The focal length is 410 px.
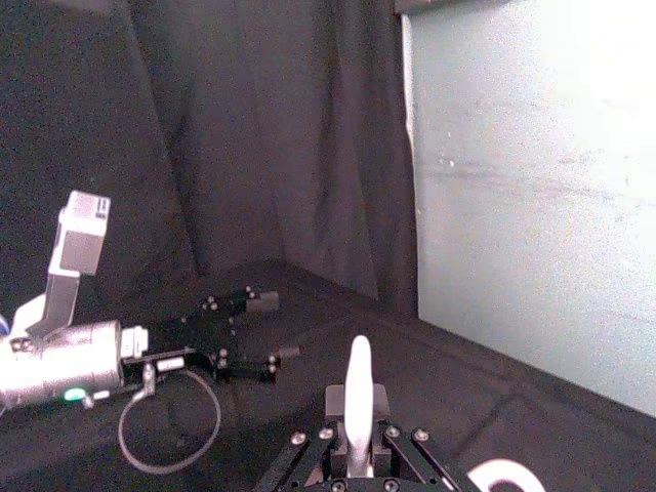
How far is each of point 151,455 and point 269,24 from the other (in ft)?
2.32

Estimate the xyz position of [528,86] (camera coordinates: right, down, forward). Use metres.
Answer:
(0.336, -0.268, 0.669)

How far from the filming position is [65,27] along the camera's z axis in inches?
23.95

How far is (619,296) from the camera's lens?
646 millimetres

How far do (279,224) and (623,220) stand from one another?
0.62 meters

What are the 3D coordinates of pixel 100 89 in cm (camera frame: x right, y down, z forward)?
(-36.7, -25.5, 64.9)

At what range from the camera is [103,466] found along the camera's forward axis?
0.39 meters

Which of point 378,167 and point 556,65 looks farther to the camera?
point 378,167

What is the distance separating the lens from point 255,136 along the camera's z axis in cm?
79.8

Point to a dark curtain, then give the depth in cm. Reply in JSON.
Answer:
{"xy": [255, 154], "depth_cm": 80.9}

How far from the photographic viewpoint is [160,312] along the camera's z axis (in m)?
0.70

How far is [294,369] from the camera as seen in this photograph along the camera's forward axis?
50.9cm

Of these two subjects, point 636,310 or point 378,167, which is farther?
point 378,167

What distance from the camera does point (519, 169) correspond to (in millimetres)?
718

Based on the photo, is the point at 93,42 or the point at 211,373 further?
the point at 93,42

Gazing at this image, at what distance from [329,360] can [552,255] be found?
0.46 m

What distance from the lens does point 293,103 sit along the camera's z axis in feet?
2.61

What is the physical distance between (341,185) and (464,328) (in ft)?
1.39
